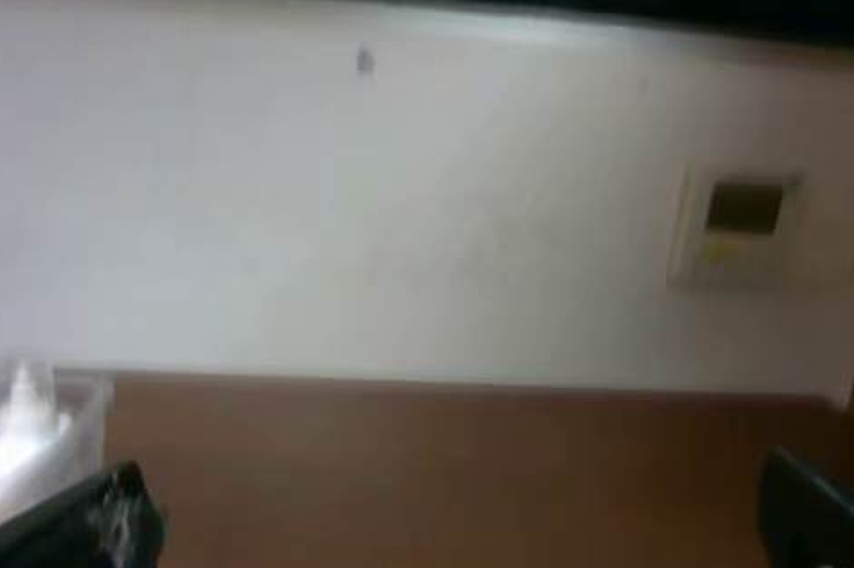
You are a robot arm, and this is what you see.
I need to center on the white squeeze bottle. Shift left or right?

left

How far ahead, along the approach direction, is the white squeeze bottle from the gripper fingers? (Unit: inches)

about 7.4 inches

